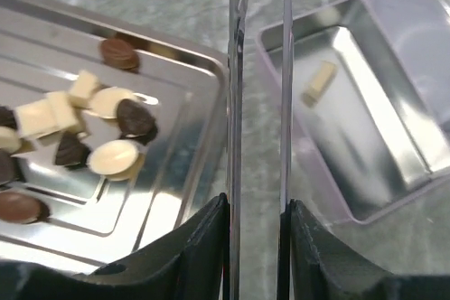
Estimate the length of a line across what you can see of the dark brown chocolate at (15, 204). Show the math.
Real size ≈ 2.4 cm
Endpoints: (10, 222), (19, 192)
Size in the image = √((19 - 10)² + (222 - 192)²) = 31 px
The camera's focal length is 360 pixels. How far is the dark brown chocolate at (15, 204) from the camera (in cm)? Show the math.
Depth = focal length × real size / size in the image = 360 × 2.4 / 31 = 27.9 cm
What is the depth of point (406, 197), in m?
0.318
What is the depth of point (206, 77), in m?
0.344
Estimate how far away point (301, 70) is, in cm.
36.0
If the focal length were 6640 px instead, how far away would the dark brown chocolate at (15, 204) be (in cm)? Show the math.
Depth = focal length × real size / size in the image = 6640 × 2.4 / 31 = 514.1 cm
